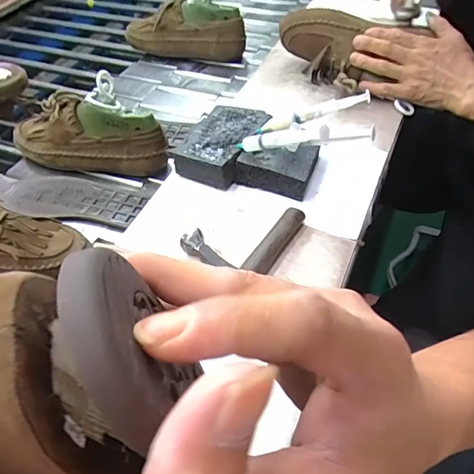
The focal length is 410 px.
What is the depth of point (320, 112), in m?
0.498
